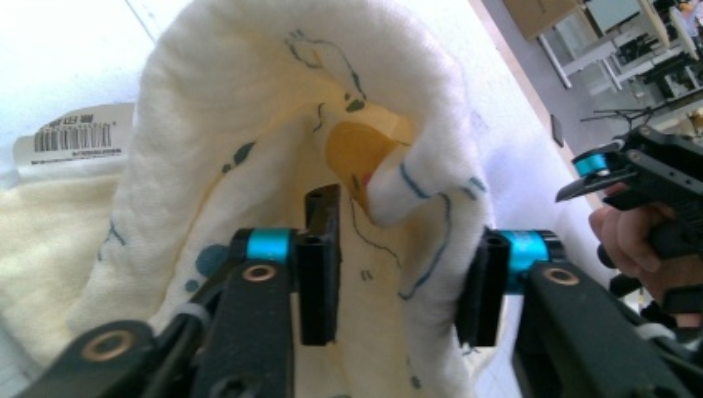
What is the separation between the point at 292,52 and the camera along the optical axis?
0.083m

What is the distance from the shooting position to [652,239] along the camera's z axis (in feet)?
0.800

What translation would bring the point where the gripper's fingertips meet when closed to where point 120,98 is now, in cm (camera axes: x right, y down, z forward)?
(-8.8, -4.2, 0.8)

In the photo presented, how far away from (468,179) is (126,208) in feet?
0.247

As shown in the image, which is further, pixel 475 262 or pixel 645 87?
pixel 645 87

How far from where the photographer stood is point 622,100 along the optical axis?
3.747 m

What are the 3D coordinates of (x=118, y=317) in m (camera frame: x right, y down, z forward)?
(-0.054, 0.027, 0.082)

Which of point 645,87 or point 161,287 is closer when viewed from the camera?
point 161,287

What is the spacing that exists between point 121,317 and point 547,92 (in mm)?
2962

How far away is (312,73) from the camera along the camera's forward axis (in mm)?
91

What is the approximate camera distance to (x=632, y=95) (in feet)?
12.508

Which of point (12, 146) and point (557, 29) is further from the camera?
point (557, 29)

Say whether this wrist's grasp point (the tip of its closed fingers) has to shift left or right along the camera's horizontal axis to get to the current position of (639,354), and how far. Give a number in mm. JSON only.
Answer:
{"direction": "right", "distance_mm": 32}

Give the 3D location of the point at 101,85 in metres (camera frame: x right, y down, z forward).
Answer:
(-0.083, -0.038, 0.119)

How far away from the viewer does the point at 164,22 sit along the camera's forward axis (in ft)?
0.463

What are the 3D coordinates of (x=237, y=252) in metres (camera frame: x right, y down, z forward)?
(-0.025, 0.012, 0.079)

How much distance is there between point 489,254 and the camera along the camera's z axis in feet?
0.248

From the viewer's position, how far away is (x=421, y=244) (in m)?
0.084

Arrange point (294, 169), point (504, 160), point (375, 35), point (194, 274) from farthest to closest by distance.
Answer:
1. point (504, 160)
2. point (294, 169)
3. point (194, 274)
4. point (375, 35)

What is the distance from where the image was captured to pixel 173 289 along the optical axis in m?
0.089

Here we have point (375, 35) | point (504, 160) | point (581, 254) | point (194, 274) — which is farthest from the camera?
point (581, 254)

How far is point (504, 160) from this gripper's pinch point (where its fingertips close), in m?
0.218

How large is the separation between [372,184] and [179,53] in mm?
52

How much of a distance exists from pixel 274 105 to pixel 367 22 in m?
0.036

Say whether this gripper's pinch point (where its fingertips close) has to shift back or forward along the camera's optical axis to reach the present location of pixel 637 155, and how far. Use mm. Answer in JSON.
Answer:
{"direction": "forward", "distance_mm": 99}

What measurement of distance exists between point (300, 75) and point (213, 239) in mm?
49

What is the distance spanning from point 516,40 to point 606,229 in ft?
8.741
